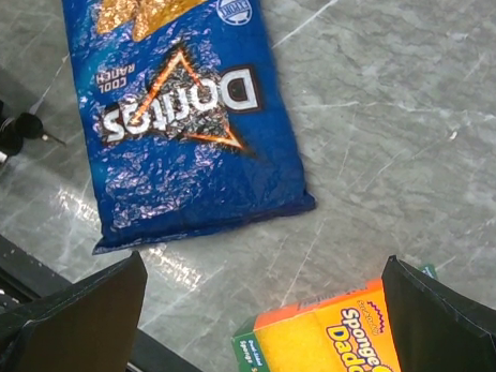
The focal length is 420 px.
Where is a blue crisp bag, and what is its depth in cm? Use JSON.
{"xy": [194, 154], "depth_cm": 33.2}
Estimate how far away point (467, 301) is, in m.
0.10
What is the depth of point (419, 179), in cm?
34.7
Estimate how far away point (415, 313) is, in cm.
11.5
